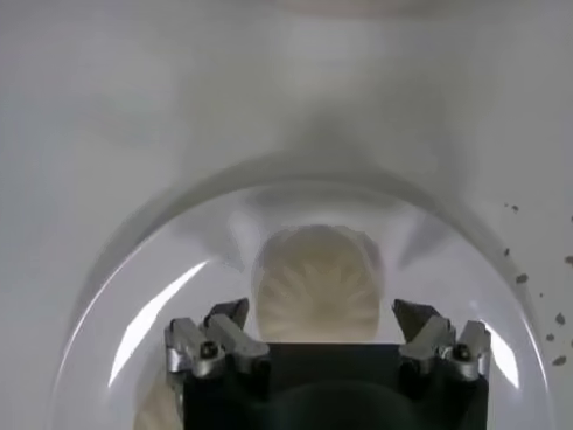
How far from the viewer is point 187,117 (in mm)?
260

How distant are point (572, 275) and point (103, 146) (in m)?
0.335

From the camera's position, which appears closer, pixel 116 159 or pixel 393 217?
pixel 393 217

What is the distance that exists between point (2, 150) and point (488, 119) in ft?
1.082

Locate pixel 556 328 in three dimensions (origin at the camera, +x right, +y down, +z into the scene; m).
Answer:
(0.190, 0.080, 0.258)

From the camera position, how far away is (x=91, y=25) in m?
0.262

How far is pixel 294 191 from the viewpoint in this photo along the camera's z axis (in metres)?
0.237

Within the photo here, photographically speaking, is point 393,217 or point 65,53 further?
point 65,53

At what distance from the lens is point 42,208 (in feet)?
0.860

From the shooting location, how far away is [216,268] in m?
0.247

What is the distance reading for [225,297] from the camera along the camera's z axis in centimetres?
25.1

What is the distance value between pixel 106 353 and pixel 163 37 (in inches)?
8.24

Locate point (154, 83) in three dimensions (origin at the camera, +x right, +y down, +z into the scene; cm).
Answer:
(-8.8, -8.8, 26.0)

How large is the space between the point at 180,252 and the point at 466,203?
0.632ft

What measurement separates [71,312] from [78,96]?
14.5 centimetres

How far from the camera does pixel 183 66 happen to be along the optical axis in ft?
0.852

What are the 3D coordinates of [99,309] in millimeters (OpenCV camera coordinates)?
(-115, 58, 239)

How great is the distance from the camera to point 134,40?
26.1 cm

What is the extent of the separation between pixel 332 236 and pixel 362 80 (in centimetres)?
10.8

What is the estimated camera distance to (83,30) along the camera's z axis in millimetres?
263
